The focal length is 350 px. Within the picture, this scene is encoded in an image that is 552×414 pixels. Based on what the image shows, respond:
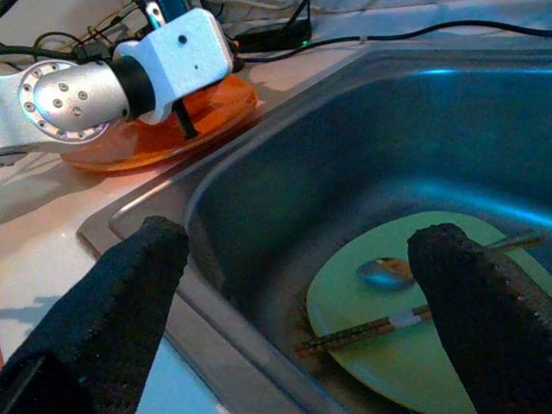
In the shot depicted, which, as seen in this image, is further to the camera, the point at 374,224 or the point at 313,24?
the point at 313,24

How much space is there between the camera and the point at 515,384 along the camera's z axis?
64 millimetres

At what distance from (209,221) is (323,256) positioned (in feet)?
0.54

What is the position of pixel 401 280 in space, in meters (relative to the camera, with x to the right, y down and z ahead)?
(0.123, 0.075, 0.340)

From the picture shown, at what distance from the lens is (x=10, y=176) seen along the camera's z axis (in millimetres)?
418

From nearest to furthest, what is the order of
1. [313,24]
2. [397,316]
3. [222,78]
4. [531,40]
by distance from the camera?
[222,78]
[397,316]
[531,40]
[313,24]

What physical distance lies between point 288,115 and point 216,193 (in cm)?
12.5

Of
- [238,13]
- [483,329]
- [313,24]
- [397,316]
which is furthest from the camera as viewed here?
[238,13]

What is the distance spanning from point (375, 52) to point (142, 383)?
0.47 metres

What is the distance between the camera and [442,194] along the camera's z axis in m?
0.43

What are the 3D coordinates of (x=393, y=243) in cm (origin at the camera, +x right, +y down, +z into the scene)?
(13.3, 4.5, 39.1)

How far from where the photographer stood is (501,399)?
0.07 meters

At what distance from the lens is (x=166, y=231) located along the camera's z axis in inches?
3.62

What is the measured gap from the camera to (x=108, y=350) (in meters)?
0.06

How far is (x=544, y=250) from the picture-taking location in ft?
1.15

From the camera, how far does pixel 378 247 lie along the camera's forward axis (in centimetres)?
39.3

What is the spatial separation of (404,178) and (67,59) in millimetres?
378

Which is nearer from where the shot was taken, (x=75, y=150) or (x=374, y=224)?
(x=75, y=150)

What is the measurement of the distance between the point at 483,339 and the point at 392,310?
0.889 ft

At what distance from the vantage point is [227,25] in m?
0.72

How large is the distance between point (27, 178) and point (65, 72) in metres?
0.23

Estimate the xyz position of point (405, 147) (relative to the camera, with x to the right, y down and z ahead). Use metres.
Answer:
(0.160, -0.071, 0.427)
